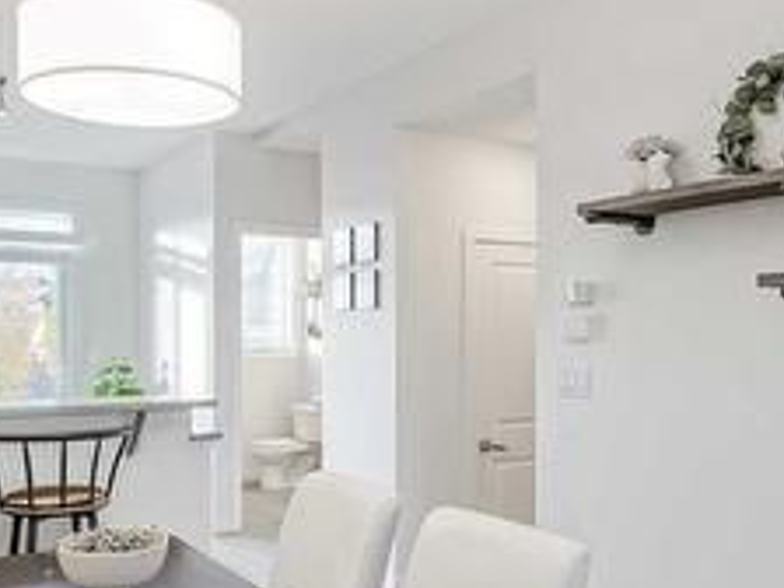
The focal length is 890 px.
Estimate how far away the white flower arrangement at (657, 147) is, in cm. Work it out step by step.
Edge pixels: (626, 154), (682, 147)
Real size ≈ 18.1 cm
Size in pixels = sqrt((682 - 626)^2 + (154 - 147)^2) = 56 px
Distance = focal length * real size / size in pixels = 890 * 18.1 / 56 = 287.7 cm
